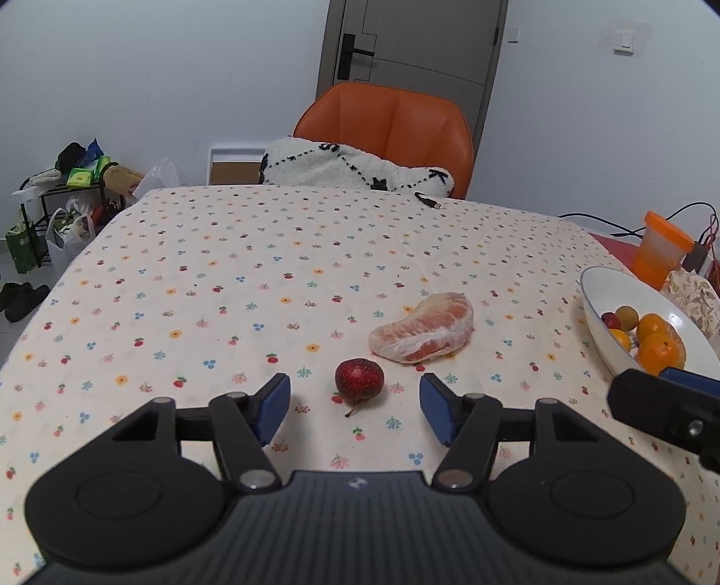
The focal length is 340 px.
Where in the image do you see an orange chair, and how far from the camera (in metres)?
(387, 129), 0.840 metres

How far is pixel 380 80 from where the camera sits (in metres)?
1.36

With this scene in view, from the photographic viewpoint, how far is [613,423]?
172 mm

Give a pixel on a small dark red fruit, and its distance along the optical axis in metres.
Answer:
[359, 381], 0.161 metres

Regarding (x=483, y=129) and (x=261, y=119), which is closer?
(x=261, y=119)

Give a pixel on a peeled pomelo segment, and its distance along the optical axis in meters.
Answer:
[424, 334], 0.201 meters

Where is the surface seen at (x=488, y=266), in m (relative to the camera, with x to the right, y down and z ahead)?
(0.129, -0.026, 0.320)

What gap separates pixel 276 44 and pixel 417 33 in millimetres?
654

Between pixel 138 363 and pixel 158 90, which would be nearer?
pixel 138 363

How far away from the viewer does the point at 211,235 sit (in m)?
0.30

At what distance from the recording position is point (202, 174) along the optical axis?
1.46 meters

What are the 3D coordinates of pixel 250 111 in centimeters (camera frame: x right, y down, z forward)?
(-50.2, -83.8, 134.1)

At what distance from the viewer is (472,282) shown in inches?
11.48

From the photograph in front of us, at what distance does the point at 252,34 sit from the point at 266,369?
1.58 m

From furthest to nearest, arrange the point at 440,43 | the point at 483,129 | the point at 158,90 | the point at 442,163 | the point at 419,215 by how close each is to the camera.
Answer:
1. the point at 483,129
2. the point at 440,43
3. the point at 158,90
4. the point at 442,163
5. the point at 419,215

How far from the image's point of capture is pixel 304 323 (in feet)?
0.71

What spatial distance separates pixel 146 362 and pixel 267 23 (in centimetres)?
158.1

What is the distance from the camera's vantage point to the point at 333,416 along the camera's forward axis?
163 mm

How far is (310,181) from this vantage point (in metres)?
0.74

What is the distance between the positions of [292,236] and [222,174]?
4.301 ft

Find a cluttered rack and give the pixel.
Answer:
(65, 197)
